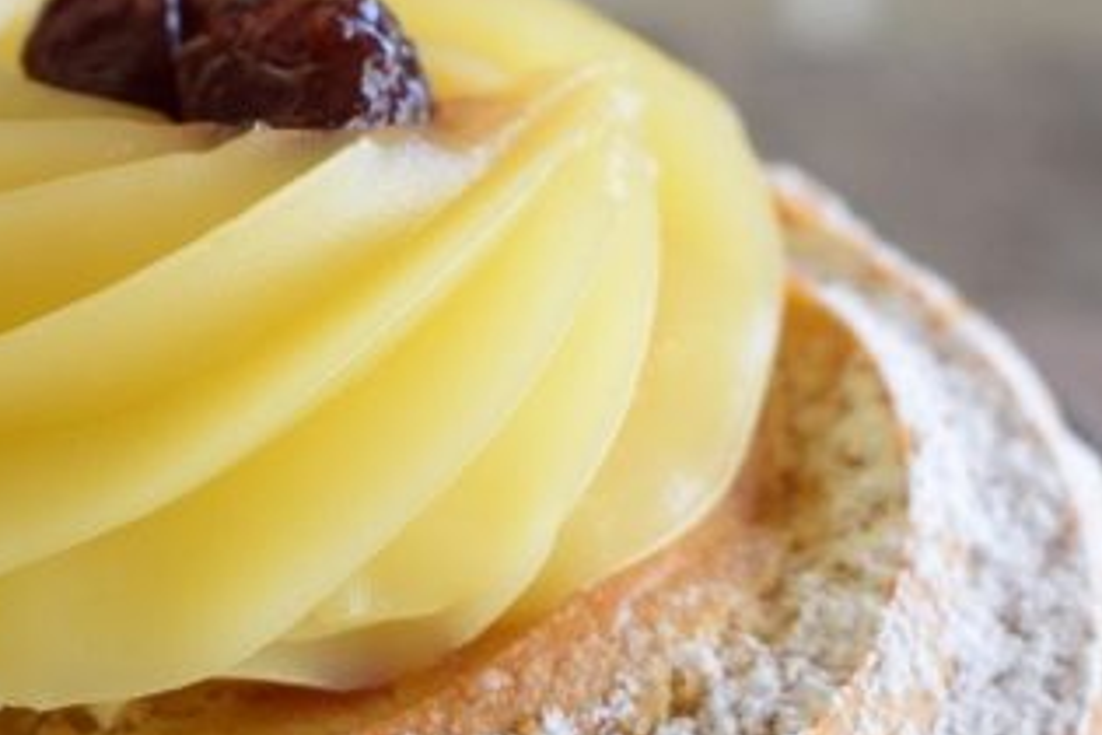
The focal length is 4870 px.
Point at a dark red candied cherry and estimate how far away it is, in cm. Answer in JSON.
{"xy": [306, 61], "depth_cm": 26.8}
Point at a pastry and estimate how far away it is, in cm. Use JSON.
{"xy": [344, 691], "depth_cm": 26.5}
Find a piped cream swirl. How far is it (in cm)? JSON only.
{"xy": [176, 341], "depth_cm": 25.9}
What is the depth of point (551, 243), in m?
0.264
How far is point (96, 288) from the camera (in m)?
0.263
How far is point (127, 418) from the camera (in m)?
0.261
